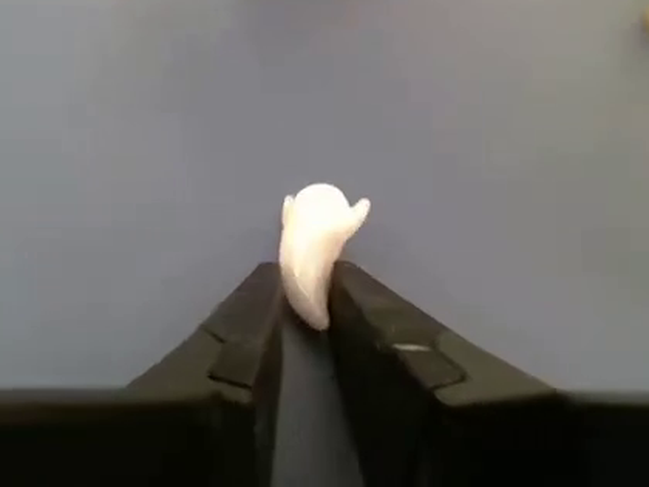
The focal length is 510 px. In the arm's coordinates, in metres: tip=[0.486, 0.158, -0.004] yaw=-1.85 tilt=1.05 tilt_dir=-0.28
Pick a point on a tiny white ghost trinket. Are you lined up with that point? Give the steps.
Tiny white ghost trinket: pixel (319, 248)
Going straight down, the gripper lands at: (307, 298)
Gap right in the image ≈ 0.004 m
Gap up in the image ≈ 0.009 m
Image right, in the arm's axes = (cos(yaw), sin(yaw)) = (cos(-1.85), sin(-1.85)) = (-0.276, -0.961)
Image up, in the arm's axes = (-sin(yaw), cos(yaw)) = (0.961, -0.276)
Move = gap right * image right + gap up * image up = 0.004 * (-0.276, -0.961) + 0.009 * (0.961, -0.276) = (0.008, -0.006) m
New position = tip + move = (0.486, 0.158) + (0.008, -0.006) = (0.494, 0.152) m
Distance to move = sqrt(0.008^2 + (-0.006)^2) = 0.010 m
Lined up (within 0.02 m)? 0.010 < 0.02, so yes
